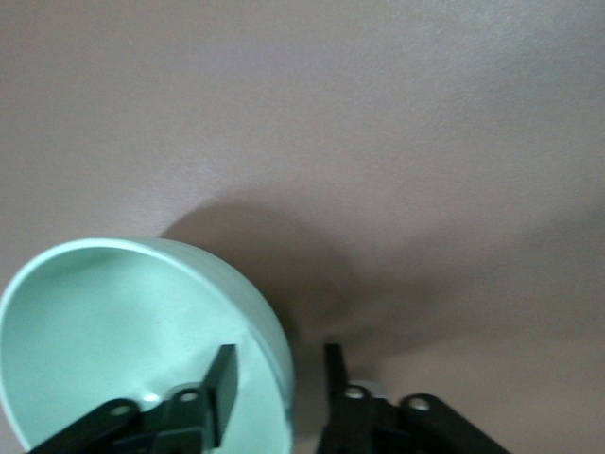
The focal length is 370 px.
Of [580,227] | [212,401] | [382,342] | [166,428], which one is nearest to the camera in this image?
[166,428]

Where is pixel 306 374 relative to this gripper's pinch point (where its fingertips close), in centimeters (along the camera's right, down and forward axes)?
(1.2, 1.3, 1.9)

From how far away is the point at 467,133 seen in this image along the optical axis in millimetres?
147

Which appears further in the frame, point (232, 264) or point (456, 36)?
point (232, 264)

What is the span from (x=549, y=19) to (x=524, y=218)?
74 mm

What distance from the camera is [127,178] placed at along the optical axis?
185 mm

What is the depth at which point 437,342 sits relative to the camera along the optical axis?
16.7 cm

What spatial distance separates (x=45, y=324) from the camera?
0.150 metres

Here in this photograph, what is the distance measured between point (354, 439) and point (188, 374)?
0.392 ft

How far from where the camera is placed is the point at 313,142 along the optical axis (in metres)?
0.161

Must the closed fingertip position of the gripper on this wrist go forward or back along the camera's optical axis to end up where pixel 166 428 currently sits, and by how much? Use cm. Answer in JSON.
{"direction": "back", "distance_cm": 6.8}

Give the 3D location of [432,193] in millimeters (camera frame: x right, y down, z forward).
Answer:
(54, -15, 154)

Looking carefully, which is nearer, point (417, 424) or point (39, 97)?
point (417, 424)

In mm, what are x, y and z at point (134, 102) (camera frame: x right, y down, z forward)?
(-83, -61, 176)

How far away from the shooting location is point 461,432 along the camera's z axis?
0.096 metres

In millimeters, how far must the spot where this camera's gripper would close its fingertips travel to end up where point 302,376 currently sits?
27

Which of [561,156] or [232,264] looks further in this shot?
[232,264]

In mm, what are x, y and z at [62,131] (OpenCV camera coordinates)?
(-126, -50, 188)

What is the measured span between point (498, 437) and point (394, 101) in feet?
0.524

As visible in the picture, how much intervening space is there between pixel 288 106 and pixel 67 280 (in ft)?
0.391

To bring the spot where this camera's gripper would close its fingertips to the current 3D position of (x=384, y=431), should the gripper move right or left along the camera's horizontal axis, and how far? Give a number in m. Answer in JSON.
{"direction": "right", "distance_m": 0.034}

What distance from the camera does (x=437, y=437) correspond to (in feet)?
0.308

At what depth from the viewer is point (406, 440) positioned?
0.102 m

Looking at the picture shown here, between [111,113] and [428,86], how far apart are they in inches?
5.90

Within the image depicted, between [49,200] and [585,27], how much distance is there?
0.256 m

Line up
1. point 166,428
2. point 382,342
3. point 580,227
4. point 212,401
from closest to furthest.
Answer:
point 166,428 < point 212,401 < point 580,227 < point 382,342

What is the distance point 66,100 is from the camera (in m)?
0.184
